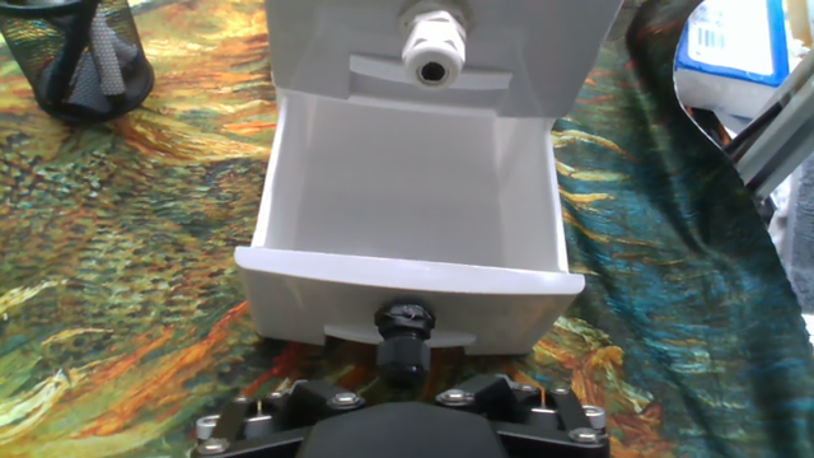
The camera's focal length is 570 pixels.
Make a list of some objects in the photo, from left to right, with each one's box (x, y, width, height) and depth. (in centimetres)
black mesh pen holder: [0, 0, 154, 122]; 38.9 cm
blue and white box: [675, 0, 115, 120]; 46.4 cm

